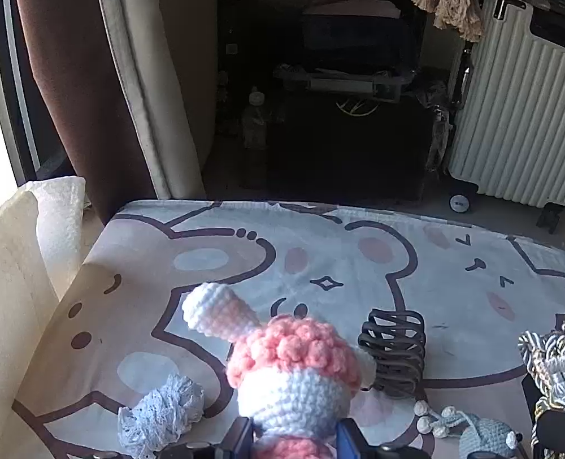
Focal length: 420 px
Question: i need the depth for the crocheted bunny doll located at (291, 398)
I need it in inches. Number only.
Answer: 5.4

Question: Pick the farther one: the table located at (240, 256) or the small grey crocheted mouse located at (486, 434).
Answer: table

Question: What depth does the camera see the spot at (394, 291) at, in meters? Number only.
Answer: 0.478

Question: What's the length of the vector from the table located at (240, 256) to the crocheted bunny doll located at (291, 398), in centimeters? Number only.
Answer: 38.4

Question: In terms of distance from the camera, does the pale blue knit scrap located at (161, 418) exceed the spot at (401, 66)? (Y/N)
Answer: N

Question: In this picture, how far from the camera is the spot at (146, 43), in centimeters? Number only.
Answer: 42.7

